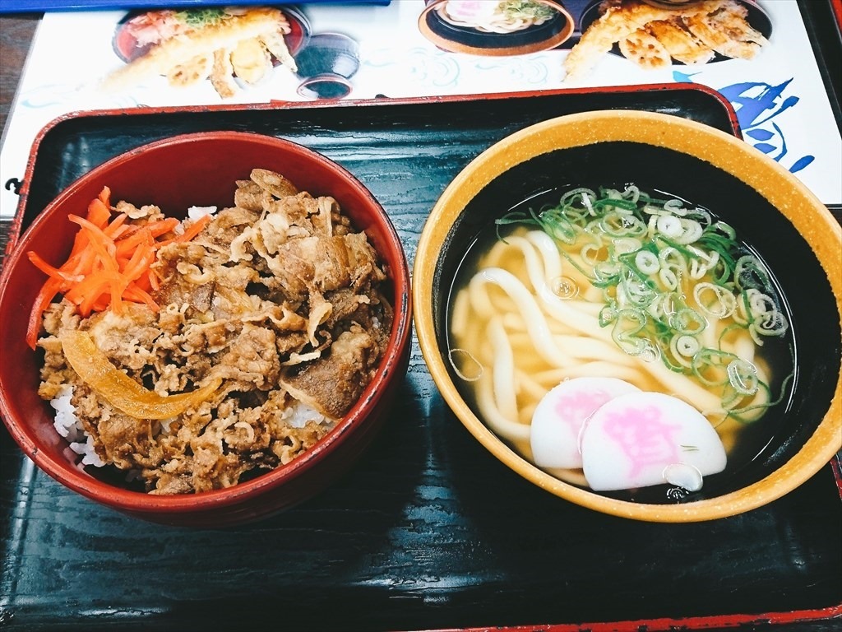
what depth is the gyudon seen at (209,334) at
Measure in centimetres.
31.0

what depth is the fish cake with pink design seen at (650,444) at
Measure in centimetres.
32.2

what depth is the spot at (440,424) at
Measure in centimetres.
35.6

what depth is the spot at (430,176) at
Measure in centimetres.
41.0

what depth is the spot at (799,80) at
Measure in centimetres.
47.7

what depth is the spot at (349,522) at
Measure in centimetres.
34.0

